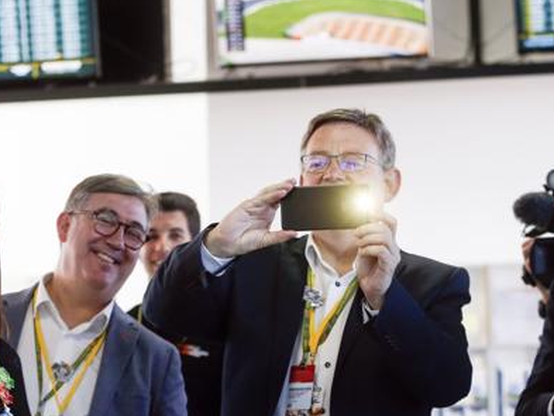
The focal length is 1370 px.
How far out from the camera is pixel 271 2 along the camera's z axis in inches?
261

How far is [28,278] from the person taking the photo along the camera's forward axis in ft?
23.5

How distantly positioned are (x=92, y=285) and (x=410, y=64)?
3.50 meters

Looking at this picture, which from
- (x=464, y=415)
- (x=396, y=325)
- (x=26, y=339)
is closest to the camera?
(x=396, y=325)

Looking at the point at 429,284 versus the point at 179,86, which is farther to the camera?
the point at 179,86

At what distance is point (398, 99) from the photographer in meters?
6.86

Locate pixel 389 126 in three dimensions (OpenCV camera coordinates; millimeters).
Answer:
(568, -412, 6881)

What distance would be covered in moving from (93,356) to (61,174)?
3.73m

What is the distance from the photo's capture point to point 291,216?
2864mm

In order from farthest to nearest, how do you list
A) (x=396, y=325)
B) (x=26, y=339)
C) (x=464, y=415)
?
(x=464, y=415)
(x=26, y=339)
(x=396, y=325)

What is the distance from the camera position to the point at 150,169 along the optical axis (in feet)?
23.3

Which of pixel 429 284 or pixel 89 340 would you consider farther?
pixel 89 340

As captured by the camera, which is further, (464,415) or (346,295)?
(464,415)

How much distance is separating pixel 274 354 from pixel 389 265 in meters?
0.34

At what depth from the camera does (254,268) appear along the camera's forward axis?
3077 millimetres

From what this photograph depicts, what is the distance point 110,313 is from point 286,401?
864 mm

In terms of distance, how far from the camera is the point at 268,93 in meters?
6.98

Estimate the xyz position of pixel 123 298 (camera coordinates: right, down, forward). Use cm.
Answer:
(-79, 46, 708)

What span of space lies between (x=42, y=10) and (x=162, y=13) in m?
0.65

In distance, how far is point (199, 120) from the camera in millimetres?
7061

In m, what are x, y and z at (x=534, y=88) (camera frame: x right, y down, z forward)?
(1.28, -0.59, 6.76)

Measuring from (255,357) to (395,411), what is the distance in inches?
12.6

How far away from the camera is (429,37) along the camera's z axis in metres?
6.53
